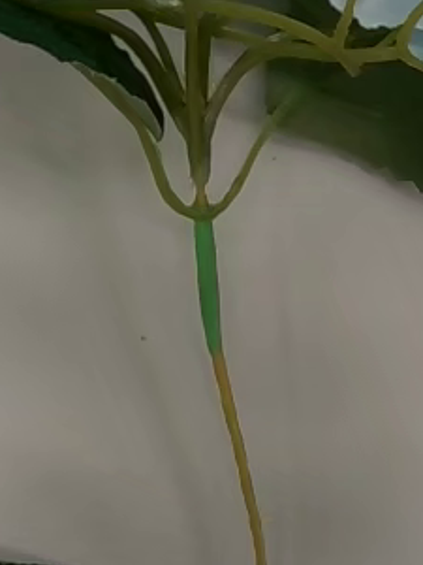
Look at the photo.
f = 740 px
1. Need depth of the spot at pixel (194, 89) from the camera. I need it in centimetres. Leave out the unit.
15.3
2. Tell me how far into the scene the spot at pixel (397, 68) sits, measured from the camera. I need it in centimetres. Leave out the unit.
15.3
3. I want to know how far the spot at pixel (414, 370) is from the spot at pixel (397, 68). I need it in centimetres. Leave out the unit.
7.9
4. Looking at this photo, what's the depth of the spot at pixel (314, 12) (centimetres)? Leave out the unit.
14.9
